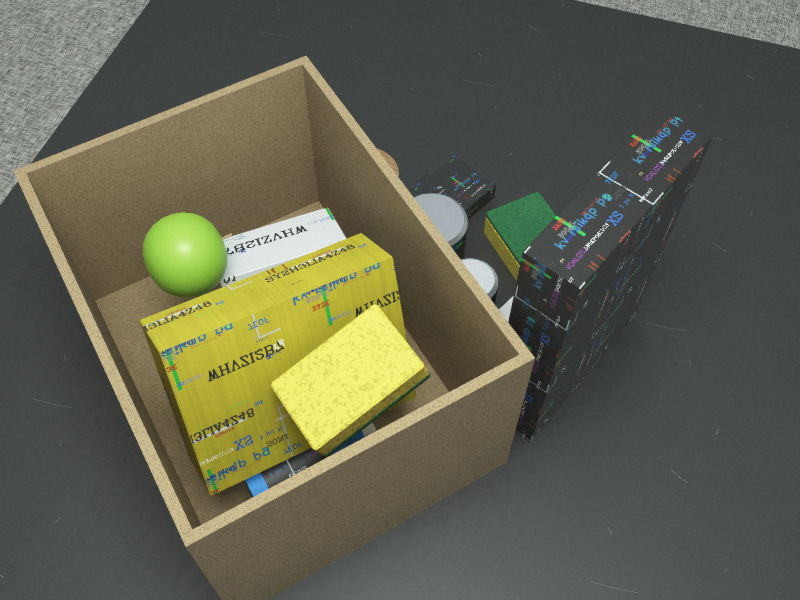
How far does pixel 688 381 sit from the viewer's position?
94.0 cm

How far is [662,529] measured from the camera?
0.85 meters

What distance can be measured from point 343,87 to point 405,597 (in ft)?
2.18

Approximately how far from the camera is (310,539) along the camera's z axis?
2.470 feet

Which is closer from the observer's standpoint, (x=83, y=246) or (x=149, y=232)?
(x=149, y=232)

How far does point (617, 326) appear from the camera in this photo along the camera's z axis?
0.92 metres

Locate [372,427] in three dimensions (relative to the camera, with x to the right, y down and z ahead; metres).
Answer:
(-0.027, 0.124, 0.859)

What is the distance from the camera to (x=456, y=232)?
2.978 ft

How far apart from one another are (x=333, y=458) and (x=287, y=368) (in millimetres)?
136

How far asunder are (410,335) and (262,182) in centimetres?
23.8

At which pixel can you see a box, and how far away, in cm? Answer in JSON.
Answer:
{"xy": [257, 345], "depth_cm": 74.6}

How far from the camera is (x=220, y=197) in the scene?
3.177ft

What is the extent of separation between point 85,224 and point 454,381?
405 millimetres

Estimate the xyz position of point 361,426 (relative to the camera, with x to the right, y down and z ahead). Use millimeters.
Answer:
(-32, 106, 742)

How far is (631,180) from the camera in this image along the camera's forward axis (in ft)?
2.33

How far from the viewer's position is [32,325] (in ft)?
3.20

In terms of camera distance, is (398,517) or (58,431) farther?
(58,431)

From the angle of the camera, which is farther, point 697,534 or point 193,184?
point 193,184
